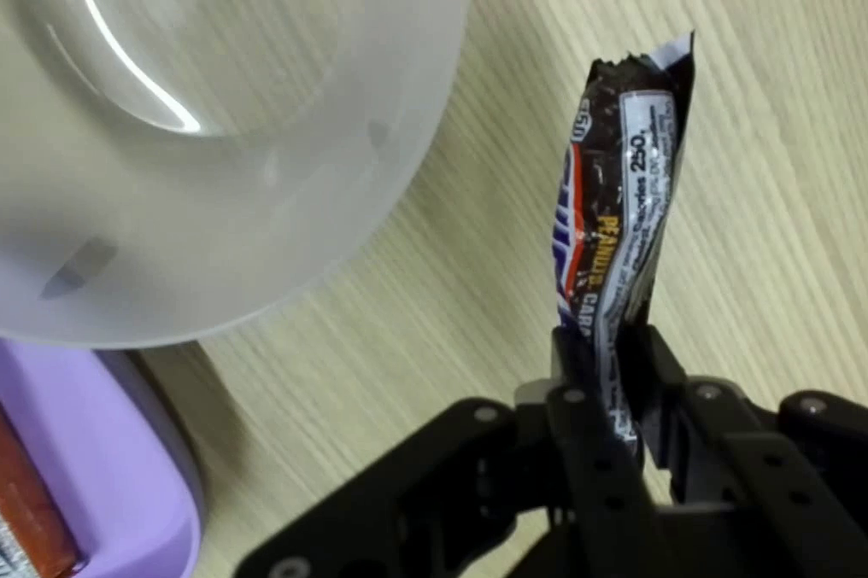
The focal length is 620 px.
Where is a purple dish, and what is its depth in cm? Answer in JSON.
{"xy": [98, 434], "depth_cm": 27.6}
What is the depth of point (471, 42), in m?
0.226
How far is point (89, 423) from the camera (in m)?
0.275
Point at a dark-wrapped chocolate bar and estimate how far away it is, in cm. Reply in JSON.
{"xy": [622, 159], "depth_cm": 14.1}
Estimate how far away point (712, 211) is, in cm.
25.0
